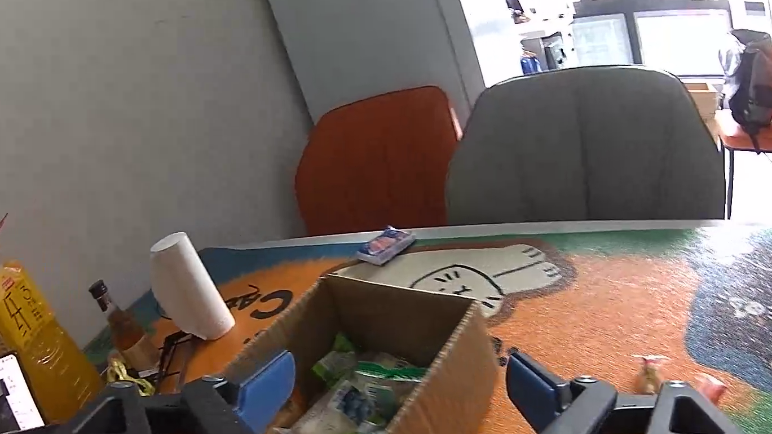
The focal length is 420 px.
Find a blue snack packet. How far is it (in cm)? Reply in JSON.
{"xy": [386, 245], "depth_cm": 59.4}
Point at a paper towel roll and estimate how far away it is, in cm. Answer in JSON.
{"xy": [189, 293], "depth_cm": 49.9}
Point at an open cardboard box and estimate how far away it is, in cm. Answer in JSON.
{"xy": [429, 392], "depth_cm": 23.3}
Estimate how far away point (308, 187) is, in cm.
105.7
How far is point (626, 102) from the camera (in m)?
0.583
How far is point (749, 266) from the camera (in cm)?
33.5
